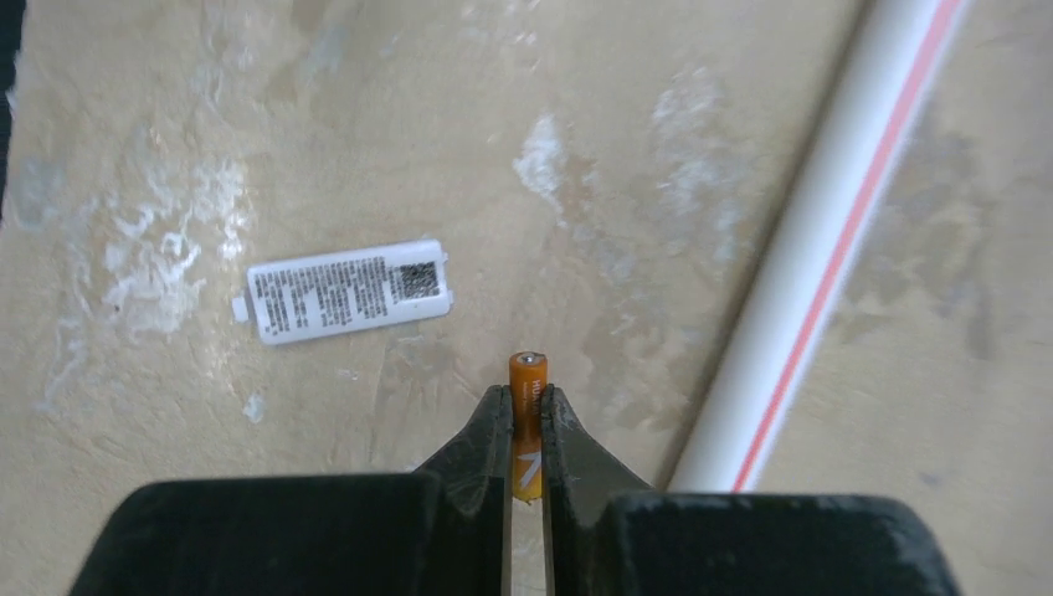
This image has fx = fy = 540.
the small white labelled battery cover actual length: 2.5 inches
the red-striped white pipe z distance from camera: 6.6 inches
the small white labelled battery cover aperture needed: 0.9 inches
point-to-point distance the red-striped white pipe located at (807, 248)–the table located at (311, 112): 6.1 inches
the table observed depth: 6.0 inches
